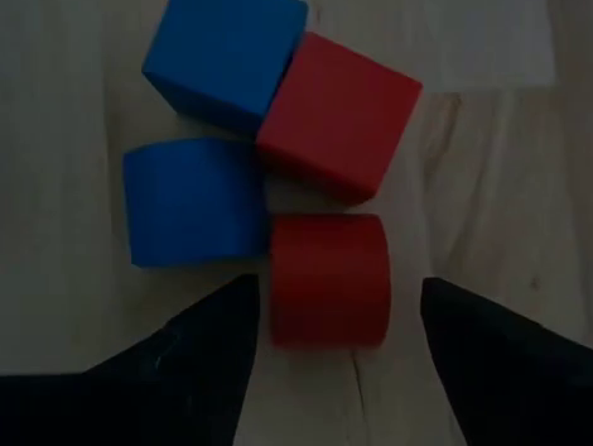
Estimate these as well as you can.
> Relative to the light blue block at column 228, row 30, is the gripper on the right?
Yes.
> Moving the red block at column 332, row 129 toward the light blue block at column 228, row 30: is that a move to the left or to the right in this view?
left
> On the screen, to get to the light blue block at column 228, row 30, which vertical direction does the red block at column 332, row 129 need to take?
up
